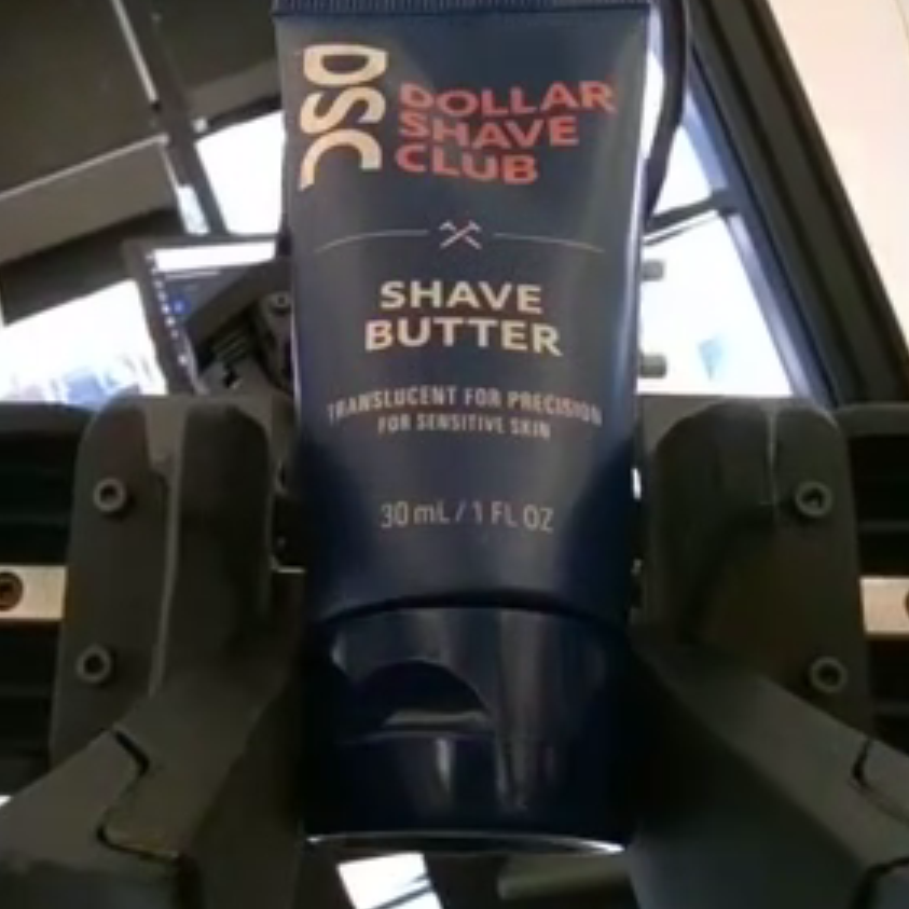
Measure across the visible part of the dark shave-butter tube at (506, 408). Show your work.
Physical span ~ 3.1 cm
Opposite edges: (300, 416), (640, 403)
Span in the image = sqrt((640 - 300)**2 + (416 - 403)**2) = 340 px
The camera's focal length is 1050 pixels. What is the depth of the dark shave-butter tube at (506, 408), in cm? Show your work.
Depth = focal length * physical span / span in the image = 1050 * 3.1 / 340 = 9.6 cm
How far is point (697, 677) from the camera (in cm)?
8.7
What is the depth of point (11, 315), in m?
3.219
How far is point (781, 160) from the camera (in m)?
0.512
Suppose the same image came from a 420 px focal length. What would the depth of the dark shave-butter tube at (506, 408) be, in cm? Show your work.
Depth = focal length * physical span / span in the image = 420 * 3.1 / 340 = 3.8 cm
